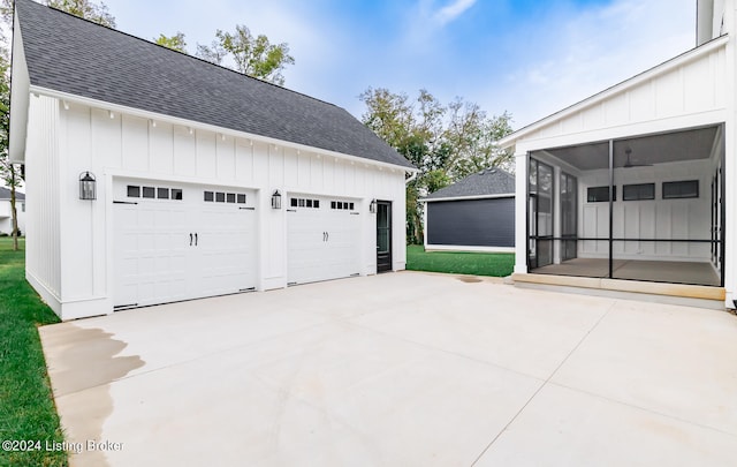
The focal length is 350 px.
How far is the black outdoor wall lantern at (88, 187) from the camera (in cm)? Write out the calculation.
Edges: (87, 171), (87, 200)
Real size ≈ 40.8 cm
Apparent size = 200 - 171 = 29 px
Depth = focal length * real size / apparent size = 350 * 40.8 / 29 = 492.4 cm
